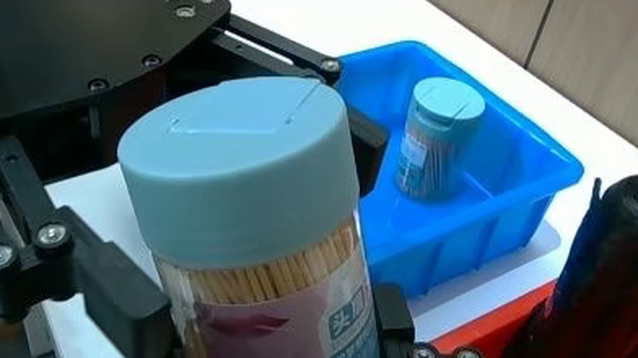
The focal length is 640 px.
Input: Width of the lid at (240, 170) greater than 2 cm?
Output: Yes.
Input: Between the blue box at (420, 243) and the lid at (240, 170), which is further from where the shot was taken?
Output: The blue box.
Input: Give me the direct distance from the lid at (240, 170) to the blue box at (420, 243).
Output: 26.4 cm.
